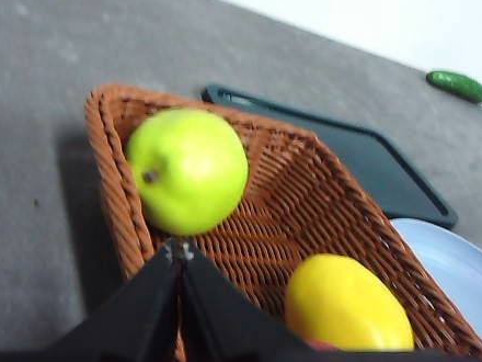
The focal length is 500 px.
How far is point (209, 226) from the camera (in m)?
0.280
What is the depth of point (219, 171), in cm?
26.7
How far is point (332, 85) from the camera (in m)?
0.741
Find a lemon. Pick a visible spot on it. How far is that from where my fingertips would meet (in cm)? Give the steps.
Where the fingertips would meet: at (178, 255), depth ≈ 13.3 cm
Lemon: at (346, 304), depth ≈ 24.0 cm
Ahead = object depth − fingertip depth = 24.0 − 13.3 = 10.7 cm
Right of the fingertips ≈ 8.1 cm
Down from the fingertips ≈ 4.5 cm
Distance = √(ahead² + right² + down²) = √(10.7² + 8.1² + 4.5²) = 14.2 cm
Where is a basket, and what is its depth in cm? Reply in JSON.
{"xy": [280, 210], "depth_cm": 37.7}
